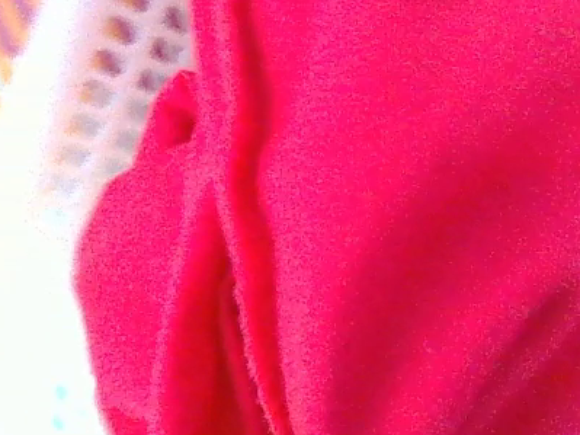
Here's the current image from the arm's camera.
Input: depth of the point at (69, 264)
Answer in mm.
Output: Approximately 179 mm
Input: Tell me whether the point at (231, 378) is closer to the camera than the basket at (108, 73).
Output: Yes
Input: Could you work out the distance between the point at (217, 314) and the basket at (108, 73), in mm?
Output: Approximately 95 mm
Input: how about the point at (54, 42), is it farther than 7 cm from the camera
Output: Yes
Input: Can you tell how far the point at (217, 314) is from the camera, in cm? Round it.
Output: Approximately 10 cm
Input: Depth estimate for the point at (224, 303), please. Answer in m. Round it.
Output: Approximately 0.10 m
